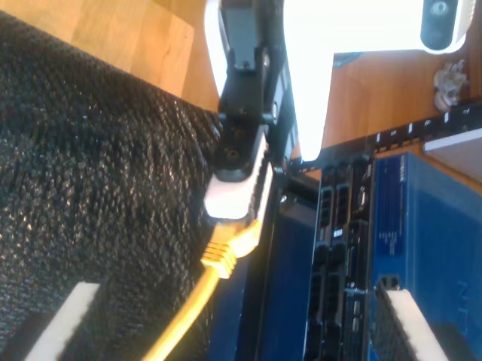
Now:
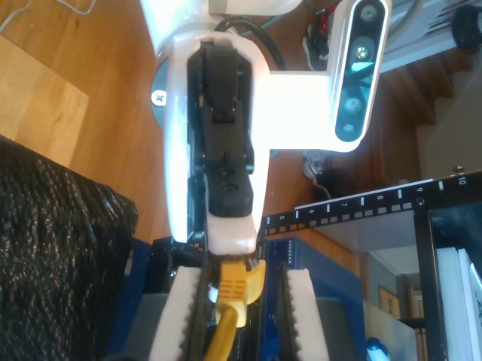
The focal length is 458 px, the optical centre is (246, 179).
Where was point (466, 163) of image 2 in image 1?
out of view
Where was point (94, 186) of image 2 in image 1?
[202, 113]
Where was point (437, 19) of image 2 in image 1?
out of view
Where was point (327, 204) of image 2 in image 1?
[446, 114]
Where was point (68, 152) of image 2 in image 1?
[179, 84]
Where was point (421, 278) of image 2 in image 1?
out of view
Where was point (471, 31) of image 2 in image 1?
out of view
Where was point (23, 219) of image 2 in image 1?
[139, 143]
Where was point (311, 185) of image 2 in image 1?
hidden
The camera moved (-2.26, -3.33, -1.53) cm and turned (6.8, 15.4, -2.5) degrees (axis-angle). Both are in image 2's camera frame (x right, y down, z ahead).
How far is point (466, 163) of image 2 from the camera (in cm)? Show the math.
Match in image 1: out of view, so can't triangulate
Depth by eye ≈ 412.9 cm
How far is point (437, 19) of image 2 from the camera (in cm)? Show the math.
Match in image 1: out of view, so can't triangulate
Depth by eye ≈ 377.8 cm
